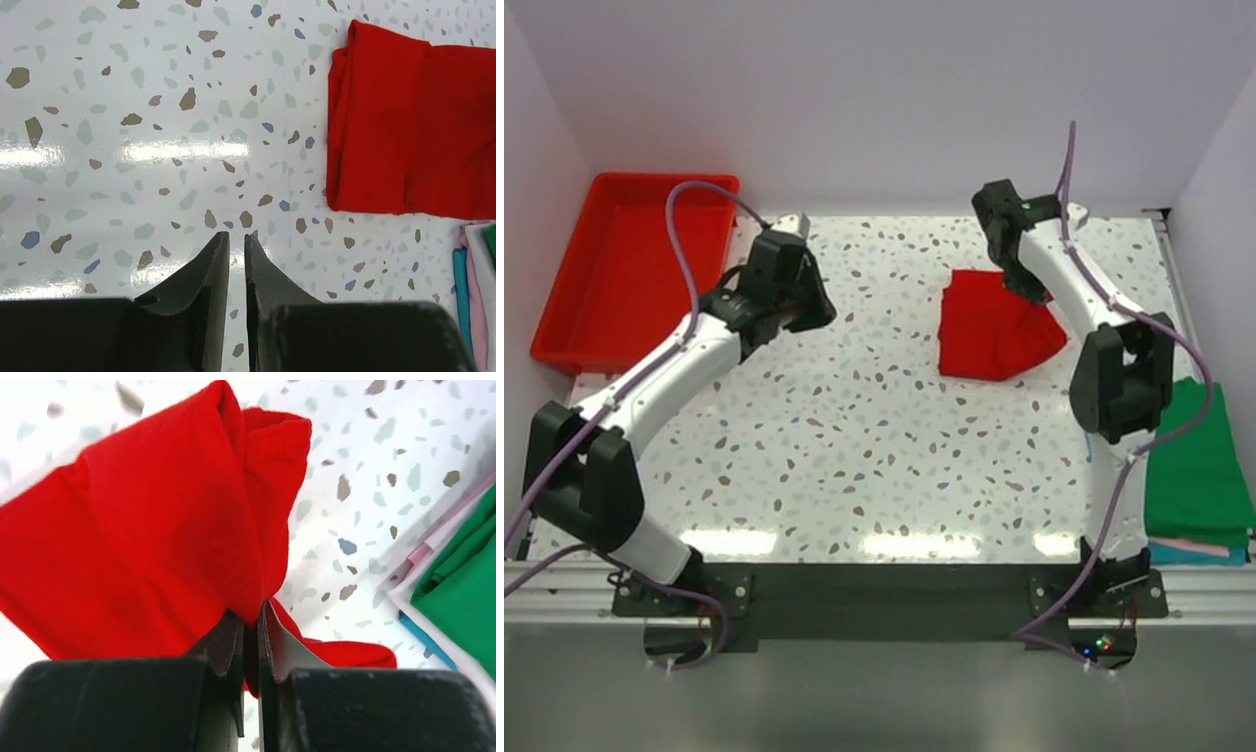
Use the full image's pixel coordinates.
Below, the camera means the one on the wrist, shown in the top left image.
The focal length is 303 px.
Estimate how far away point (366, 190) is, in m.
0.382
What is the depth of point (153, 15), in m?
0.286
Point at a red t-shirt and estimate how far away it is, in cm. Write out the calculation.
Pixel: (402, 131)
Edges: (410, 212), (413, 39)
Apparent size = √((413 - 410)² + (212 - 39)²) = 173 px
True size ≈ 23.7 cm
Depth = focal length · true size / apparent size = 303 · 23.7 / 173 = 41.5 cm
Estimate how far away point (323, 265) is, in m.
0.374
